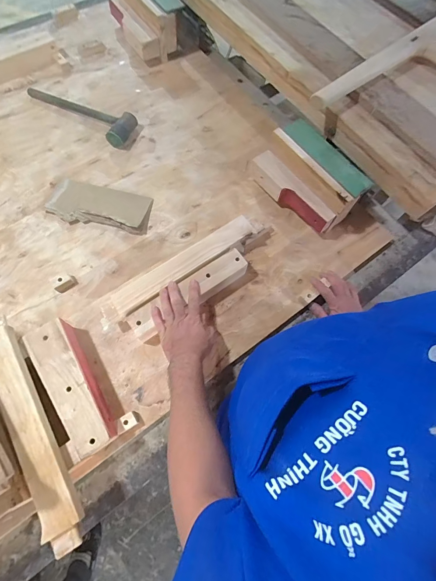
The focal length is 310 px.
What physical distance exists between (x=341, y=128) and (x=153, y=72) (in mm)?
651

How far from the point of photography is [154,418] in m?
0.620

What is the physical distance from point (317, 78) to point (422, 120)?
0.252m

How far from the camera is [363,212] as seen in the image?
81.1cm

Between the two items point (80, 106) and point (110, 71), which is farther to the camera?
point (110, 71)

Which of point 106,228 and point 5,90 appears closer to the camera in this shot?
point 106,228

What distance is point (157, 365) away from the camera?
0.654 metres

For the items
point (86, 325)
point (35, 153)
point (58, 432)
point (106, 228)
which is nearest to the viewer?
point (58, 432)

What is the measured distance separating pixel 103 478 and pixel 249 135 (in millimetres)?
909

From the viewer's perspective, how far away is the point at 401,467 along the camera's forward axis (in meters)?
0.175

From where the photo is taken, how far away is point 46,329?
1.965 feet

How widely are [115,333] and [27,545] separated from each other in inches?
15.53

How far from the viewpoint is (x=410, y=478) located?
0.554ft

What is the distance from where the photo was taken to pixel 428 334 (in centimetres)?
24.7

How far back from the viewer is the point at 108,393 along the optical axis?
0.634 m

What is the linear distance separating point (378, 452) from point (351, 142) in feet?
2.351

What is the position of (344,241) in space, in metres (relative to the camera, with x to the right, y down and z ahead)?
(0.312, -0.121, 0.774)

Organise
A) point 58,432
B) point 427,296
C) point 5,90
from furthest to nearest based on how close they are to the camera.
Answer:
point 5,90
point 58,432
point 427,296

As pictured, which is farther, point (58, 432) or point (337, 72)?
point (337, 72)

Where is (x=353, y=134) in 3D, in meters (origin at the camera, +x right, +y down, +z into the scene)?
(0.304, -0.350, 0.705)

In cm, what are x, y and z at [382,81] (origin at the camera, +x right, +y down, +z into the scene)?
(36.0, -45.8, 68.8)

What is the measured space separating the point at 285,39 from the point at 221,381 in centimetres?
87.1

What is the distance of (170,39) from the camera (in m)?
0.973
